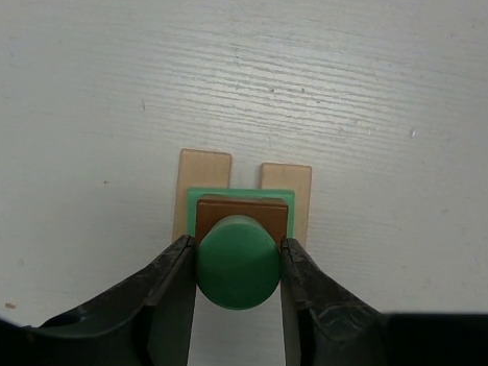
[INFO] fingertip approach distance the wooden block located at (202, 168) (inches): 3.4
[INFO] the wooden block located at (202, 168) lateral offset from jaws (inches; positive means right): -1.0
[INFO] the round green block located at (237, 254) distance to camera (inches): 5.4
